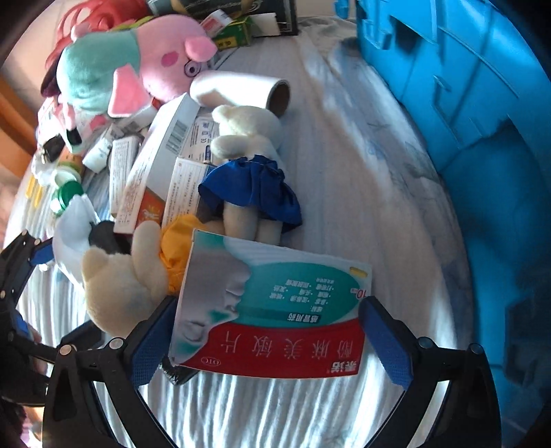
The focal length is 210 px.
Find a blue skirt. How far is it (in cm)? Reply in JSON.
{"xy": [243, 182], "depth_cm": 11.7}
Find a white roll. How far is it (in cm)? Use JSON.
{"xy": [213, 89], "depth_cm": 16.6}
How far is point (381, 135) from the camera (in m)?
0.159
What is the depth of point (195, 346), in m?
0.085
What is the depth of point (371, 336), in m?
0.088
